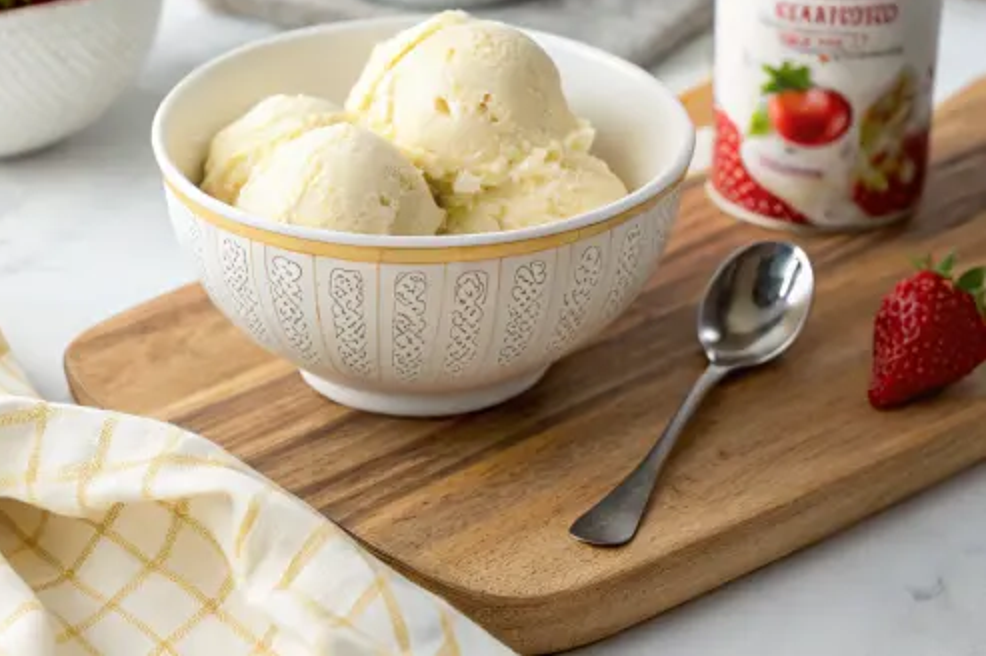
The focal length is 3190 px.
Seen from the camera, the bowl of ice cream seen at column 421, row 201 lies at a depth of 836 millimeters.
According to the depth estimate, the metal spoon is 884 millimeters from the camera.
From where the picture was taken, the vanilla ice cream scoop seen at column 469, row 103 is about 856 millimeters away.
